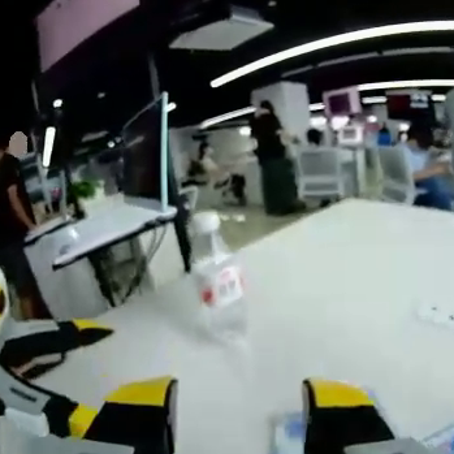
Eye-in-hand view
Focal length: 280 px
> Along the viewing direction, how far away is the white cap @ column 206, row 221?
319 mm
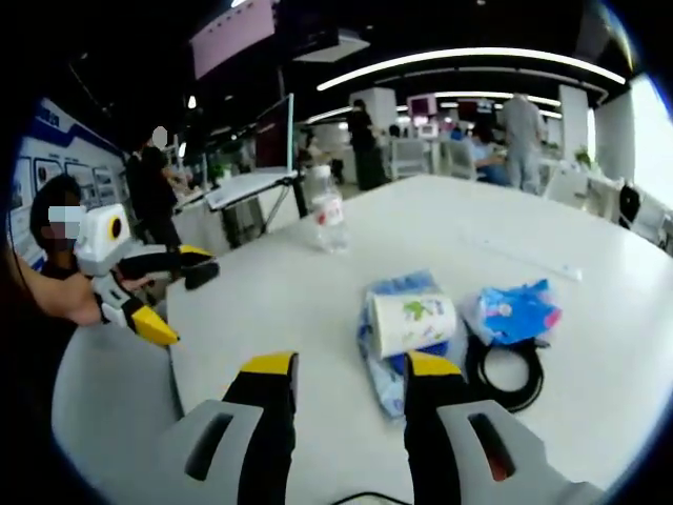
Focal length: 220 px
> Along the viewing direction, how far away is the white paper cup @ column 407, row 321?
195 mm
